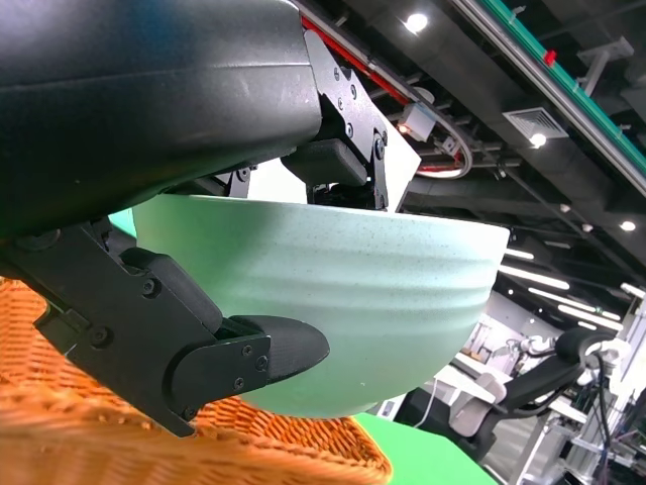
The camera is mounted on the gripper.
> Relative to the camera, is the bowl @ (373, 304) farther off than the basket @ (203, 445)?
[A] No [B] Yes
[A]
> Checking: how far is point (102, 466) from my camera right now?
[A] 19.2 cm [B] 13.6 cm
[A]
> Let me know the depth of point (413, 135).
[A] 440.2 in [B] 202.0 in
[B]
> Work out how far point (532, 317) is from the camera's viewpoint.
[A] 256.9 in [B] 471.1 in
[A]
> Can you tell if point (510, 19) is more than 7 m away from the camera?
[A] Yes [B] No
[B]
